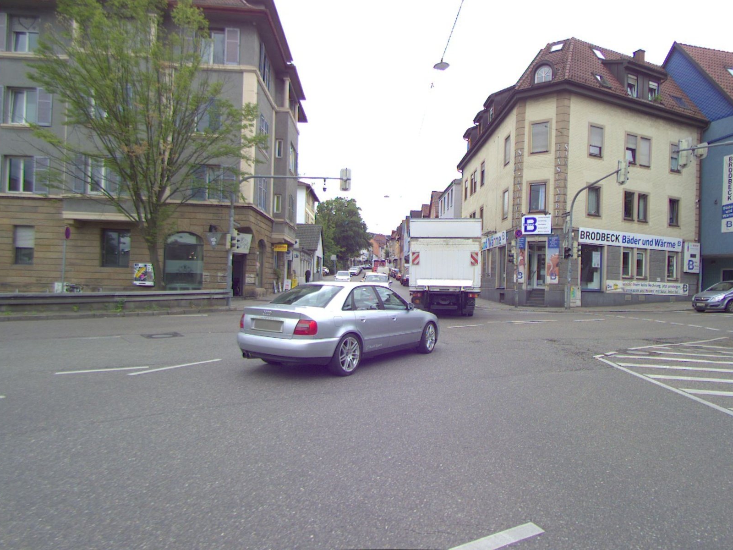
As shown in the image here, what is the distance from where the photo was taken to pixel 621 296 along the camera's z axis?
25337mm

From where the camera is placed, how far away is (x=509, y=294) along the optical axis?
82.0ft

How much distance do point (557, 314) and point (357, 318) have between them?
12574mm

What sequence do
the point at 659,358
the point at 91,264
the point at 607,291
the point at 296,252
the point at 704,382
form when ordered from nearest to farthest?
the point at 704,382, the point at 659,358, the point at 91,264, the point at 607,291, the point at 296,252

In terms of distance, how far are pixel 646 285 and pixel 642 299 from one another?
138cm

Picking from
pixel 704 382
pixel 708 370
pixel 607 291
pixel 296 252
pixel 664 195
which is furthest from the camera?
pixel 296 252

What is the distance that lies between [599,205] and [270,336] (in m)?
24.2

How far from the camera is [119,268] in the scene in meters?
22.9

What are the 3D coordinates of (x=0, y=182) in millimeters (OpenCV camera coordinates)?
(-17748, -4303, 23124)

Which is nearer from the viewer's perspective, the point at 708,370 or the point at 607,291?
the point at 708,370

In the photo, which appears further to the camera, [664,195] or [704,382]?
[664,195]

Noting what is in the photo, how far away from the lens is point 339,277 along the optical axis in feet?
153

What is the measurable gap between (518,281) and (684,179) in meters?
13.3

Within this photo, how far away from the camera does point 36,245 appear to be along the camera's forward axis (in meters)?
23.0

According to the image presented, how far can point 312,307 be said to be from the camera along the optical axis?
649cm

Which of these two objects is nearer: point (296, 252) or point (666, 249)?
point (666, 249)

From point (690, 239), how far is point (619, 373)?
26.3m

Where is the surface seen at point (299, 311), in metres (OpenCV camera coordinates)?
(-0.91, 0.48, 6.27)

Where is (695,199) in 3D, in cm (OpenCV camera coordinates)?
(2101, -464, 2758)

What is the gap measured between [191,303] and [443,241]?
9470mm

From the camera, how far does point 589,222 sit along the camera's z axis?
24.5m

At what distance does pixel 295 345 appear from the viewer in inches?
237

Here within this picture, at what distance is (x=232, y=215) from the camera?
75.2 ft
